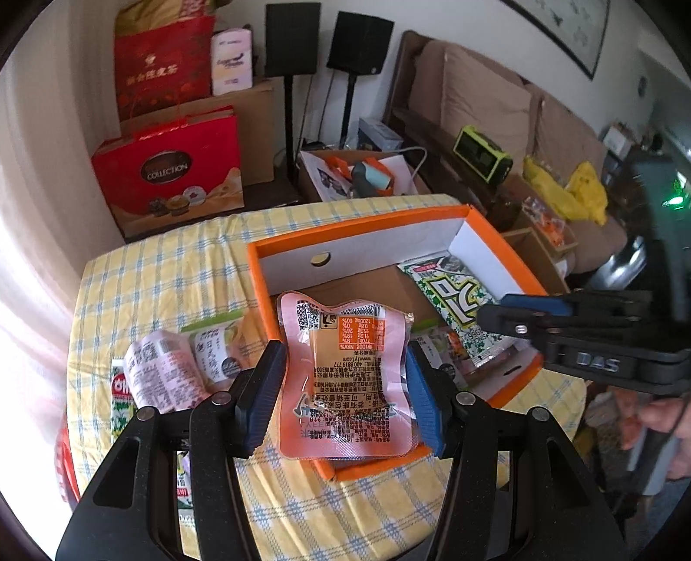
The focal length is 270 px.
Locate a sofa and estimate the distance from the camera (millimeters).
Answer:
(497, 99), 700 millimeters

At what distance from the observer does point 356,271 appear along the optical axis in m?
0.27

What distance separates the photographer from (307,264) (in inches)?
9.09

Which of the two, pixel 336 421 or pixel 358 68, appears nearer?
pixel 336 421

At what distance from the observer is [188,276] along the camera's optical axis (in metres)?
0.25

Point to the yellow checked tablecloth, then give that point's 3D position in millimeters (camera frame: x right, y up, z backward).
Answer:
(171,277), at (-184, 4, -243)

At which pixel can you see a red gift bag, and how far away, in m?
(171,172), 0.422 m

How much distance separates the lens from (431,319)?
250mm

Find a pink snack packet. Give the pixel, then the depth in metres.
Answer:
[345, 368], 0.113 metres

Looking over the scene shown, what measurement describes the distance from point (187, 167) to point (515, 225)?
767 millimetres

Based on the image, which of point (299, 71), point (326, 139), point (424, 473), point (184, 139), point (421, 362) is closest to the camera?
point (421, 362)

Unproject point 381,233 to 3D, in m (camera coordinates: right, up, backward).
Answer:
(0.033, 0.043, -0.242)

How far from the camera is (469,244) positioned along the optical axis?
282mm

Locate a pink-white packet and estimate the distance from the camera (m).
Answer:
[158,372], 0.157 m

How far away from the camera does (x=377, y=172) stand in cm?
66.4

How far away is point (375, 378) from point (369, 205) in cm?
28.7

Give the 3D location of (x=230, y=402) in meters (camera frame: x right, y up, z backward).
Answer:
(-0.036, -0.038, -0.073)

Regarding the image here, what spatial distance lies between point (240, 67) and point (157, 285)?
50.5cm

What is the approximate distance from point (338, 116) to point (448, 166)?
45.8cm

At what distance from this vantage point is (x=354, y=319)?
0.394 feet

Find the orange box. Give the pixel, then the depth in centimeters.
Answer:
[358,229], 22.6 centimeters

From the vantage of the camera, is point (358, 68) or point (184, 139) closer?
point (184, 139)

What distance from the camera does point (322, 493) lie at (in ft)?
0.49
